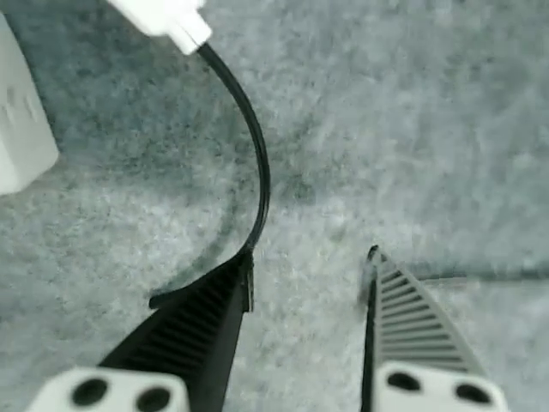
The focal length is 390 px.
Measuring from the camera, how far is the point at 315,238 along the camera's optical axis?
14.4 cm

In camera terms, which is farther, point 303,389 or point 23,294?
point 303,389

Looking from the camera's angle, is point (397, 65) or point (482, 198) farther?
point (482, 198)

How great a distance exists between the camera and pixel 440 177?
0.435 feet

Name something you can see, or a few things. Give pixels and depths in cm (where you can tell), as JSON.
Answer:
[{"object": "black cord", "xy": [262, 163]}, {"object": "white plug", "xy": [163, 16], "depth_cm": 8.9}]

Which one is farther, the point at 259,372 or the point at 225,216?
the point at 259,372

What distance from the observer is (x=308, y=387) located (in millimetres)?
180

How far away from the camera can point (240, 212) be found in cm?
13.9

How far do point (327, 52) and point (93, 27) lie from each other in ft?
0.222

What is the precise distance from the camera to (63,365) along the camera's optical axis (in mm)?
177

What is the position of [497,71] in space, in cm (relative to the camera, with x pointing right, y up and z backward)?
(6.7, 4.0, -11.7)

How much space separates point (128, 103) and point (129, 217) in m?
0.041

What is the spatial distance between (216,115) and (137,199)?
0.042 m

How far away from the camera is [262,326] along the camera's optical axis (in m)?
0.164

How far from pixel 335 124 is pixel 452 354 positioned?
0.073 metres

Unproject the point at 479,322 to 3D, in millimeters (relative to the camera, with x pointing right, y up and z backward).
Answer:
(86, -48, -163)

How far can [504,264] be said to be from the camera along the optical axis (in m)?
0.149

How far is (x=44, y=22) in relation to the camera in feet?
0.363
